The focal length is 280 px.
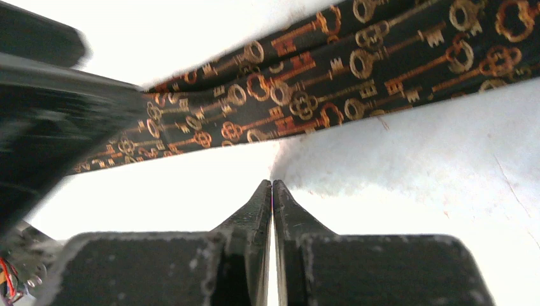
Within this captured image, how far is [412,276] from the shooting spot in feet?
0.101

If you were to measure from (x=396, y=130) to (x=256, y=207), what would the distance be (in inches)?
2.78

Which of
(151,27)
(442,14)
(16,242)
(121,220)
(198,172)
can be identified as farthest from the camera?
(16,242)

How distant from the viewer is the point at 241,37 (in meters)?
0.128

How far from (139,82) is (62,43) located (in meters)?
0.050

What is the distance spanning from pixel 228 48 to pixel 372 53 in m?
0.067

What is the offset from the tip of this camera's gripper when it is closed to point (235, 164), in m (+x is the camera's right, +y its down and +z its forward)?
(-0.020, -0.011, 0.009)

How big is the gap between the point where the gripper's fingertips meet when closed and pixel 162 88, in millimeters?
80

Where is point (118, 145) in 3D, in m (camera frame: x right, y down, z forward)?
(-0.096, -0.005, 0.171)

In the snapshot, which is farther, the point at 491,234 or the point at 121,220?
the point at 121,220

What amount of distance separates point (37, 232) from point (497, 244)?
0.379 meters

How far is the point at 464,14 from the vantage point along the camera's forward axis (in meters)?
0.089

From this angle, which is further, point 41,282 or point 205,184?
point 41,282

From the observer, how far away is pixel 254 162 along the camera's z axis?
0.154 meters

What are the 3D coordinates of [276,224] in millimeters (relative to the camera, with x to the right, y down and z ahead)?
(1, 23, 87)

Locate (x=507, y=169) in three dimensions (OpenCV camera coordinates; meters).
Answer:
(0.098, 0.007, 0.113)

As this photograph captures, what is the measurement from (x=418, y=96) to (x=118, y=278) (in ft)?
0.360

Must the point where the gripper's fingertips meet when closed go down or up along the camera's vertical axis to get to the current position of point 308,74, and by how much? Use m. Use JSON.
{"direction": "up", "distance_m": 0.051}

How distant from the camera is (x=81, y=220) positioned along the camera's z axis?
240 mm

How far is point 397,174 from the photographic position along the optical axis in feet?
0.425

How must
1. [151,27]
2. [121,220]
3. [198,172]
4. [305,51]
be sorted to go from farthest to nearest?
1. [121,220]
2. [198,172]
3. [151,27]
4. [305,51]

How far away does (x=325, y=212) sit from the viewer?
151 millimetres

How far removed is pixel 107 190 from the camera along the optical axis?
8.24 inches

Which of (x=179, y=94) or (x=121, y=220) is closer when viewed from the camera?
(x=179, y=94)

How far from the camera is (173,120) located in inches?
5.62

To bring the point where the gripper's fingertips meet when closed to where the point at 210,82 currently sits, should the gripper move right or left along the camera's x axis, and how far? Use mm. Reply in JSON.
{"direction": "left", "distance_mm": 30}
